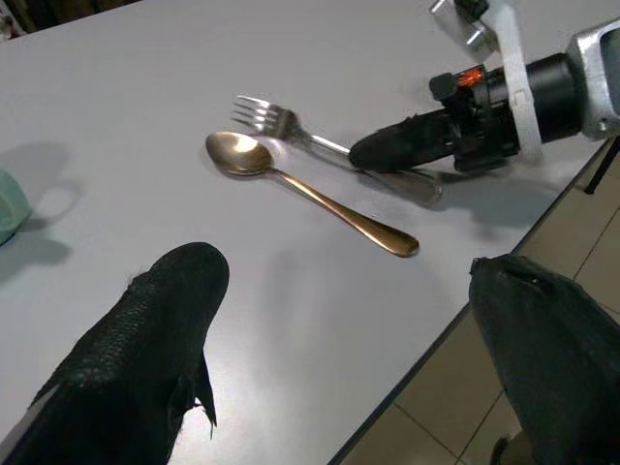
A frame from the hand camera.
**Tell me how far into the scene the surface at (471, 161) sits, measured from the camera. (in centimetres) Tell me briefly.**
24.2 centimetres, roughly.

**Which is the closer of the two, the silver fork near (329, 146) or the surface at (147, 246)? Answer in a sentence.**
The surface at (147, 246) is closer to the camera.

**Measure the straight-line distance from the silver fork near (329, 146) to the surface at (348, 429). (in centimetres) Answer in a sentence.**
I get 21.2 centimetres.

